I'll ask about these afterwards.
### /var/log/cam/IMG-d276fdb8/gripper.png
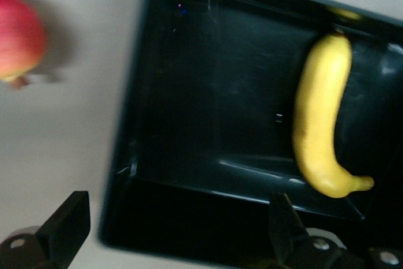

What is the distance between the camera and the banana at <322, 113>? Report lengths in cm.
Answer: 30.0 cm
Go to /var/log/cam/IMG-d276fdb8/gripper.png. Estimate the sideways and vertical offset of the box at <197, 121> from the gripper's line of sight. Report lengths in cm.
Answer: right by 0.9 cm; up by 1.5 cm
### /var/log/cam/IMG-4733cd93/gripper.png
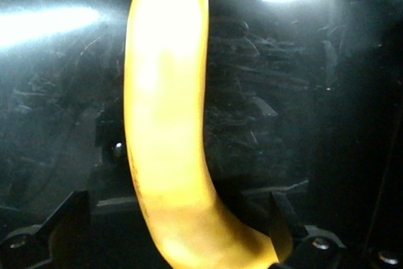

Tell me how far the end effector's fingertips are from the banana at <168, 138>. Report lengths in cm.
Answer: 5.6 cm
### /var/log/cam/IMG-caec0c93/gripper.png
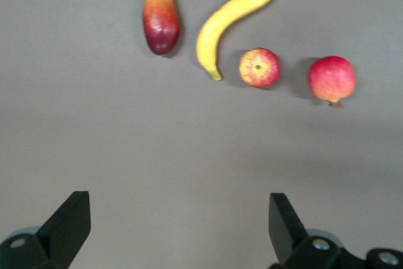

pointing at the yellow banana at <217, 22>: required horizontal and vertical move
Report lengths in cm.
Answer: right by 4.4 cm; up by 15.4 cm
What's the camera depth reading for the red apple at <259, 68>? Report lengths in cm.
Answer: 51.7 cm
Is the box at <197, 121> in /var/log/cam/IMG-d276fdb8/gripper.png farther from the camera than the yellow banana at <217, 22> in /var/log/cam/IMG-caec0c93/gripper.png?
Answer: nope
